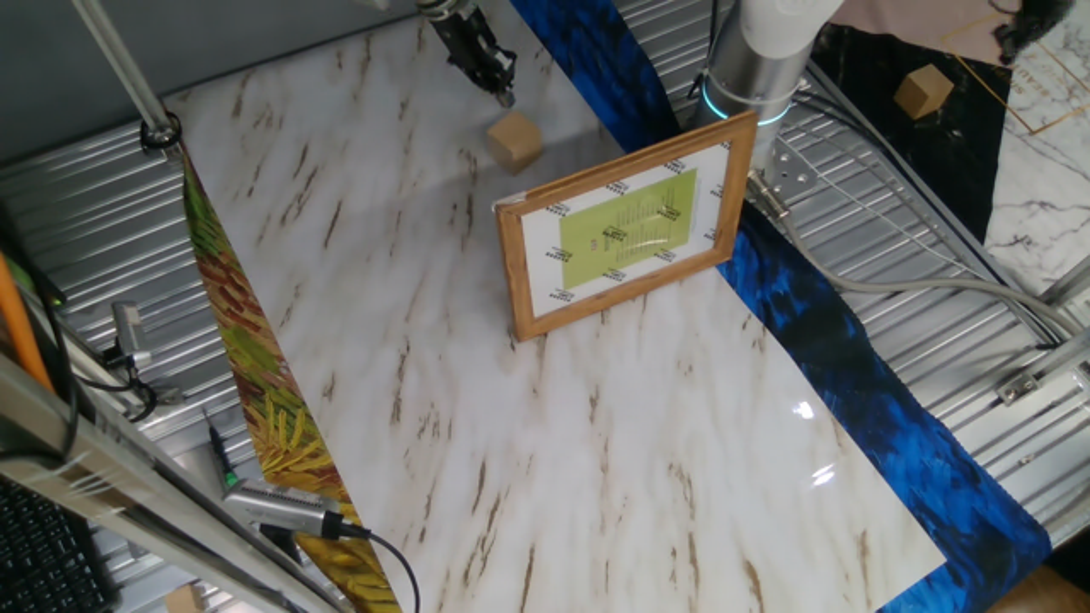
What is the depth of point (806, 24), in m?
0.917
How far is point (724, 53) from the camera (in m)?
1.010
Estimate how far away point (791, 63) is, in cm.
98.1
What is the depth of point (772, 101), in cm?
103.9
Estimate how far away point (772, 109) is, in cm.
105.7
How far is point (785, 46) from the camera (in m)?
0.952
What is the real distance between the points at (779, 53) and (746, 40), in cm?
4.3
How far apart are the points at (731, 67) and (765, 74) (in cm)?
4.5
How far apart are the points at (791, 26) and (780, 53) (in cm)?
4.6
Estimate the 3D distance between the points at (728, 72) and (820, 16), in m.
0.143
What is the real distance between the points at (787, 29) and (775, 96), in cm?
11.8
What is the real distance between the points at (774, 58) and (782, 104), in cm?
10.1
